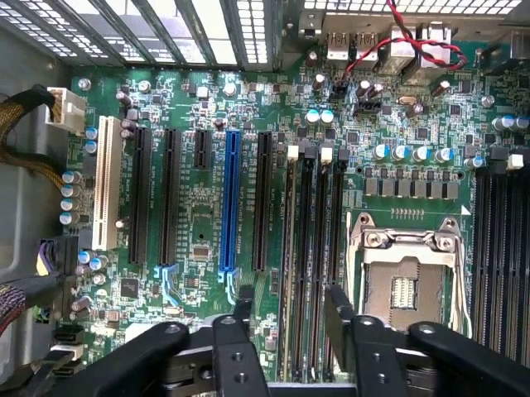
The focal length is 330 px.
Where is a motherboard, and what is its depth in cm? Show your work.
Location: (282, 184)
Opposite edges: (61, 217), (473, 222)
Span in pixels = √((473 − 61)² + (222 − 217)²) = 412 px
Real span ≈ 26.9 cm
Depth = focal length × real span / span in pixels = 330 × 26.9 / 412 = 21.5 cm
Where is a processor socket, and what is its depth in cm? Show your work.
Location: (406, 264)
Opposite edges: (361, 270), (450, 275)
Span in pixels = √((450 − 361)² + (275 − 270)²) = 89 px
Real span ≈ 5.8 cm
Depth = focal length × real span / span in pixels = 330 × 5.8 / 89 = 21.5 cm
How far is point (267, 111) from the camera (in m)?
0.217
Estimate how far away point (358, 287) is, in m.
0.211
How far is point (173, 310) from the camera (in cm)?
21.6
